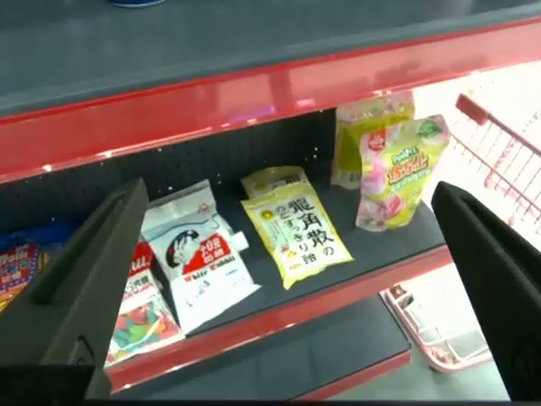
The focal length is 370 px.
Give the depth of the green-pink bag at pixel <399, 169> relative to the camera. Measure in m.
Approx. 0.605 metres.
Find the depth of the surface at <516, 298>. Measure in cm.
Approx. 8.8 centimetres.
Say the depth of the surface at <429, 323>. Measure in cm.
Approx. 99.4 centimetres.
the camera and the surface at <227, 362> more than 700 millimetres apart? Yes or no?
Yes.
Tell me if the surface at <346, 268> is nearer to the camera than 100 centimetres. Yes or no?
Yes.
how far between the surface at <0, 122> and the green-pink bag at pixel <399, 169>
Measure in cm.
Approx. 53.3 centimetres.
